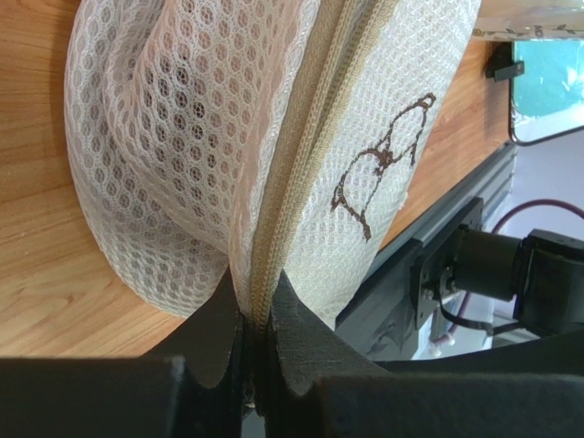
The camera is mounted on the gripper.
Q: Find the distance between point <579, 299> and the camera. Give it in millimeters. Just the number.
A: 416
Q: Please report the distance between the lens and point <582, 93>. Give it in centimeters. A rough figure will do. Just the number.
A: 54
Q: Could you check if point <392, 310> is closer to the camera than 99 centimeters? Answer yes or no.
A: Yes.
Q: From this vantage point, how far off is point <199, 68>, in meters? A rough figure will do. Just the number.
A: 0.12
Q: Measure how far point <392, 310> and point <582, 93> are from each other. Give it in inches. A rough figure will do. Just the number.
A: 13
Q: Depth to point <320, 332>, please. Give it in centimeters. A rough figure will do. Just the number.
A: 9
